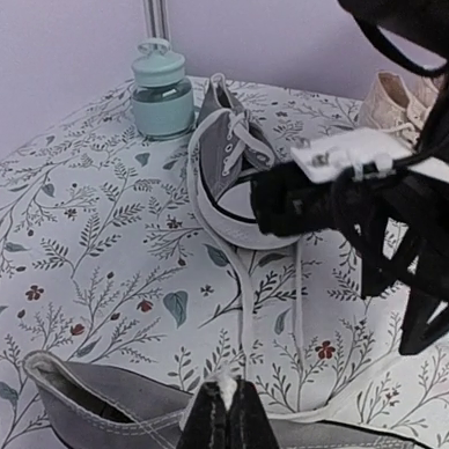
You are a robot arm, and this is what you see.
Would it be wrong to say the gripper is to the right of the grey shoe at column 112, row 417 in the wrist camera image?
No.

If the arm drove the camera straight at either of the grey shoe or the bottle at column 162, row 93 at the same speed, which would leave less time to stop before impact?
The grey shoe.

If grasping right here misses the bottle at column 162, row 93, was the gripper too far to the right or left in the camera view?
Right.

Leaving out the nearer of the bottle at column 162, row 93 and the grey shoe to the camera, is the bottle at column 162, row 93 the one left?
Yes.

